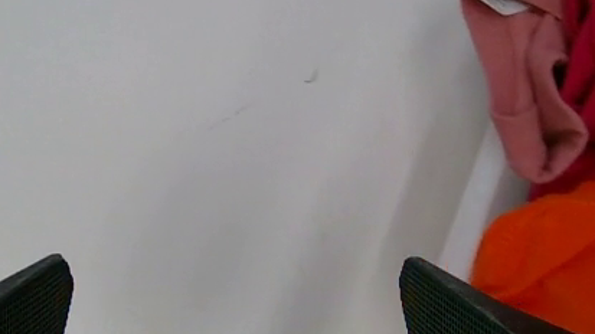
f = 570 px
Sideways adjustment for the cloth at [584, 259]?
0.144m right
Along the viewing direction, how far away is the cloth at [584, 259]?
About 0.232m
